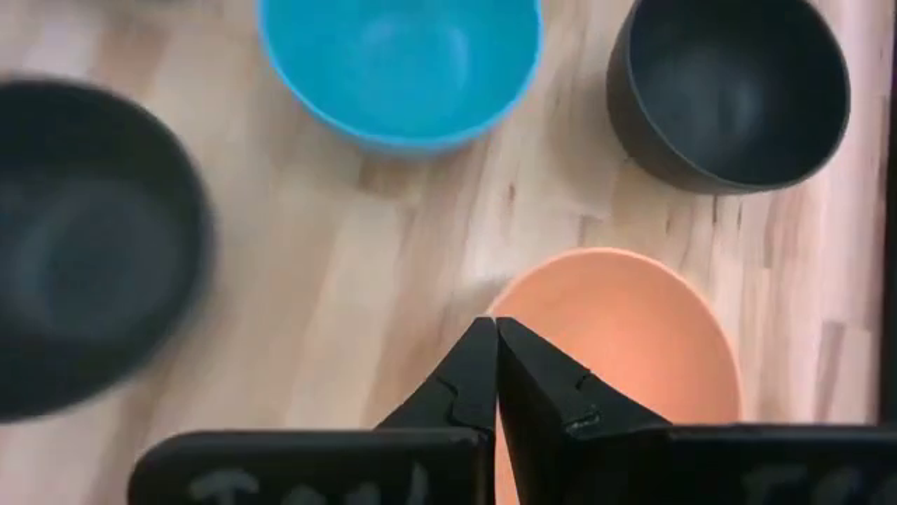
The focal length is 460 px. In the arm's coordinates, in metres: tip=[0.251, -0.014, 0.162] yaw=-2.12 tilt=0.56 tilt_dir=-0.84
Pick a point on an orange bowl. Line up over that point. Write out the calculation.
Orange bowl: pixel (615, 349)
Where the gripper would land: (415, 333)
Gap right in the picture ≈ 0.126 m
Gap up in the picture ≈ -0.009 m
Picture right, in the arm's axes = (cos(yaw), sin(yaw)) = (cos(-2.12), sin(-2.12)) = (-0.522, -0.853)
Picture up, in the arm's axes = (-sin(yaw), cos(yaw)) = (0.853, -0.522)
Move = gap right * picture right + gap up * picture up = 0.126 * (-0.522, -0.853) + (-0.009) * (0.853, -0.522) = (-0.073, -0.103) m
Target = tip + move = (0.251, -0.014) + (-0.073, -0.103) = (0.178, -0.117) m
Length of the move = sqrt((-0.073)^2 + (-0.103)^2) = 0.126 m
Lined up before the move (within 0.02 m)? 0.126 >= 0.02, so no
